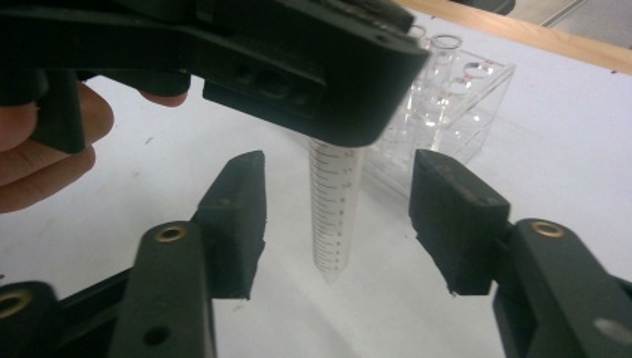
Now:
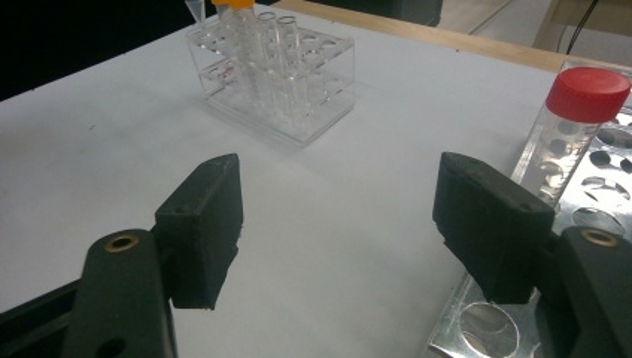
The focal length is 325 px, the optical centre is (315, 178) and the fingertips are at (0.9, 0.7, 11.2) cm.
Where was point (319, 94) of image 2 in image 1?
[452, 136]
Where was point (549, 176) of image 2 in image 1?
out of view
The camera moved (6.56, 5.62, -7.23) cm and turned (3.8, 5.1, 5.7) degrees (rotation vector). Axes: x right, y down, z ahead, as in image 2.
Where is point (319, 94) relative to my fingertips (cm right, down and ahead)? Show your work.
Match in image 1: (452, 136)
Lens distortion: small
Corrected for the turn = (452, 136) rotated by (-3.8, -5.1, -5.7) degrees = (415, 147)
Parallax in x = 415 - 319 = 96 px
Pixels from centre = 415 - 315 = 100 px
Depth = (focal length · move right - pixels from centre · move ahead) / parallax = (325 · 6.56 - 100 · (-7.23)) / 96 = (2132 - (-723)) / 96 = 2855 / 96 = 29.7 cm
Right of the camera = (x - centre x) · depth / focal length = (319 - 315) · 29.7 / 325 = 0.4 cm
Down from the camera = (y - centre y) · depth / focal length = (94 - 178) · 29.7 / 325 = -7.7 cm
From the fingertips = (right, down, depth) - fingertips = (0.4, -7.7, 29.7) - (0.9, 0.7, 11.2) = (-0.5, -8.4, 18.5) cm
Would closing now pinch that exact spot? no
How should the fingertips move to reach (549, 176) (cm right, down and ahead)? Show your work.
Match in image 1: out of view, so can't triangulate
Estimated depth ≈ 13.1 cm
Right of the camera = (x - centre x) · depth / focal length = (549 - 315) · 13.1 / 325 = 9.4 cm
Down from the camera = (y - centre y) · depth / focal length = (176 - 178) · 13.1 / 325 = -0.1 cm
From the fingertips = (right, down, depth) - fingertips = (9.4, -0.1, 13.1) - (0.9, 0.7, 11.2) = (8.5, -0.8, 1.9) cm
Would closing now pinch that exact spot? no
